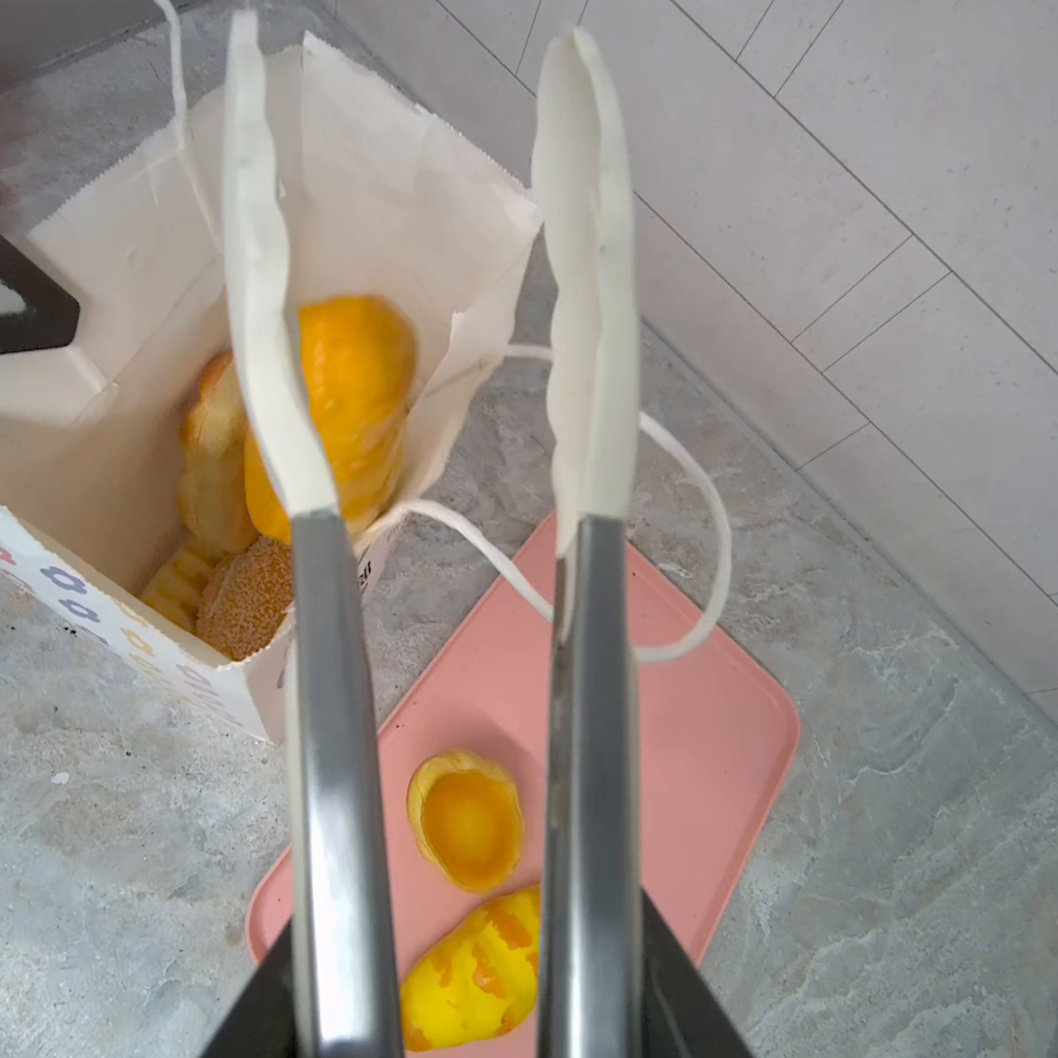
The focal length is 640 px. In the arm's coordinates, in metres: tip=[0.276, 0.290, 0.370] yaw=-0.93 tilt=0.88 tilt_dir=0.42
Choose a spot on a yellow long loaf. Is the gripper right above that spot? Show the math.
Yellow long loaf: pixel (469, 987)
Spot straight below the gripper: (462, 924)
Error right in the image ≈ 0.087 m
Error up in the image ≈ -0.067 m
Image right, in the arm's axes = (cos(yaw), sin(yaw)) = (cos(-0.93), sin(-0.93)) = (0.598, -0.802)
Image up, in the arm's axes = (-sin(yaw), cos(yaw)) = (0.802, 0.598)
Move = error right × image right + error up × image up = 0.087 × (0.598, -0.802) + (-0.067) × (0.802, 0.598) = (-0.002, -0.110) m
New position = tip + move = (0.276, 0.290) + (-0.002, -0.110) = (0.274, 0.180) m
Length of the move = √((-0.002)² + (-0.110)²) = 0.110 m
Lined up (within 0.02 m)? 0.110 ≥ 0.02, so no
